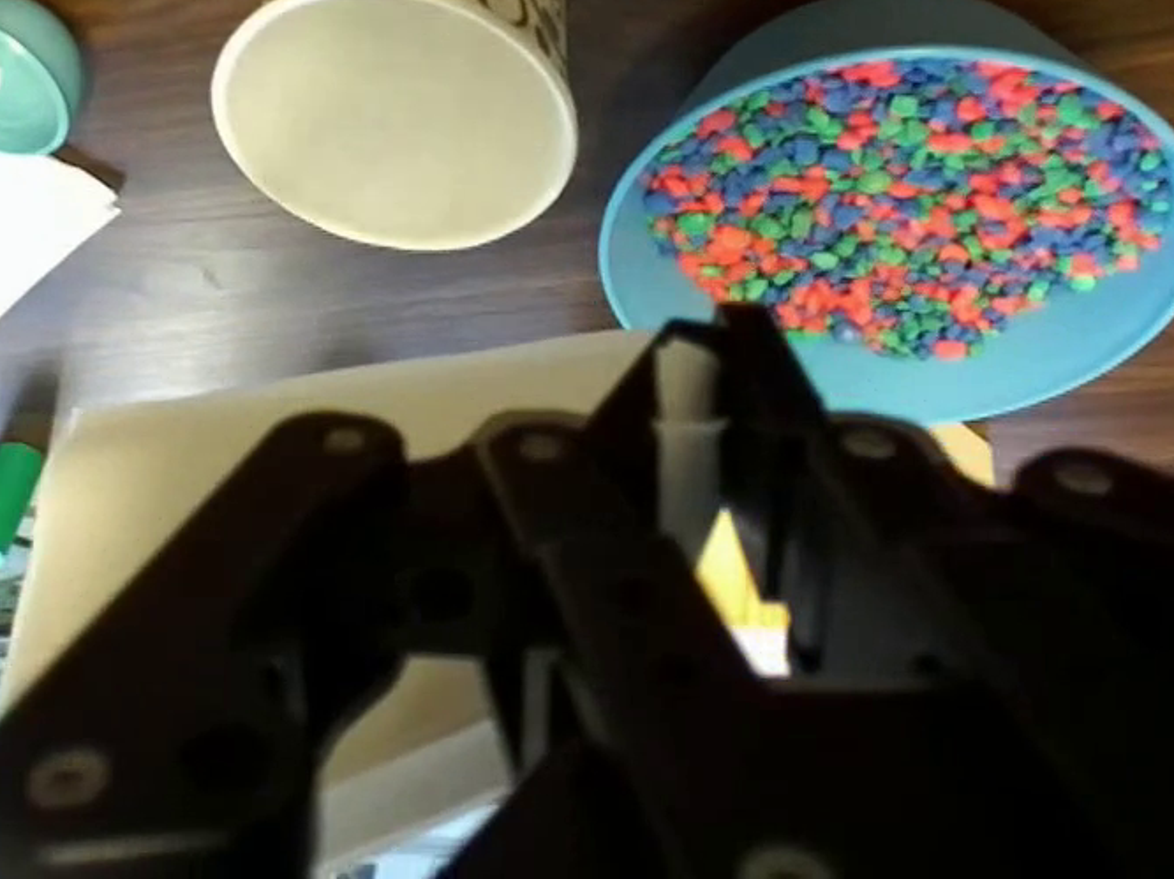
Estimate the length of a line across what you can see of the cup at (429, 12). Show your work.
Real size ≈ 7.9 cm
Opposite edges: (240, 25), (566, 4)
Apparent size = sqrt((566 - 240)^2 + (25 - 4)^2) = 327 px
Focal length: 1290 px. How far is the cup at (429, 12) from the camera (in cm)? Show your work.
Distance from the camera = focal length * real size / apparent size = 1290 * 7.9 / 327 = 31.2 cm
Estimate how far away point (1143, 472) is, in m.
0.119
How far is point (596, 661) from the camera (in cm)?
8.9
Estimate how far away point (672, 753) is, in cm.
7.8
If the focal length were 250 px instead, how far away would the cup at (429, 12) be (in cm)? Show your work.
Distance from the camera = focal length * real size / apparent size = 250 * 7.9 / 327 = 6.0 cm
